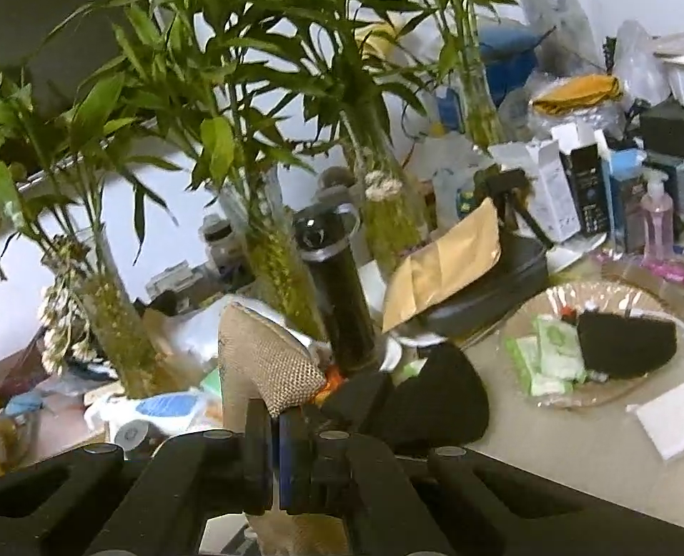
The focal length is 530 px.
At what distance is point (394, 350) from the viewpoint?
2.480 feet

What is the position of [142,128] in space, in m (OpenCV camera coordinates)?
(-0.265, -0.204, 0.671)

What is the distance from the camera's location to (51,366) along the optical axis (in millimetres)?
488

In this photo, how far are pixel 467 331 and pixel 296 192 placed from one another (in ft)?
2.33

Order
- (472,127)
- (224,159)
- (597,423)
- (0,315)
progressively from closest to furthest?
(597,423)
(224,159)
(472,127)
(0,315)

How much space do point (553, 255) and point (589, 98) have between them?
1.116ft

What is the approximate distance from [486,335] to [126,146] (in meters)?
0.56

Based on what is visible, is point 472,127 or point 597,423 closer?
point 597,423

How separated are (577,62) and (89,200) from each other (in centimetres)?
131.0

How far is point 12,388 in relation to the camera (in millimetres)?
1097

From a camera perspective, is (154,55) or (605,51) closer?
(154,55)

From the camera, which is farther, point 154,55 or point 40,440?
point 40,440

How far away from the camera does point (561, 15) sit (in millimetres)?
1347

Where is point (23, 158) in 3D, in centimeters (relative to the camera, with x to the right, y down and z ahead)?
(-42.3, -16.4, 61.6)

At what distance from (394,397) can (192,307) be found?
2.024ft

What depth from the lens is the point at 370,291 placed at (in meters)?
0.95

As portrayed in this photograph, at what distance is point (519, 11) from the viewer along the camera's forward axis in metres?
1.37

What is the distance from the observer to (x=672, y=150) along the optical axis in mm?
759

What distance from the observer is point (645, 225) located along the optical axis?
2.403ft

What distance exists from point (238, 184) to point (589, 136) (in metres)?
0.56

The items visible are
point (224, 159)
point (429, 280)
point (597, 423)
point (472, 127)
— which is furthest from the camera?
point (472, 127)

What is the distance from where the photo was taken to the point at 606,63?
4.507 feet

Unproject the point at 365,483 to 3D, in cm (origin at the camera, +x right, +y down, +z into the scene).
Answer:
(0.4, 3.2, 7.9)
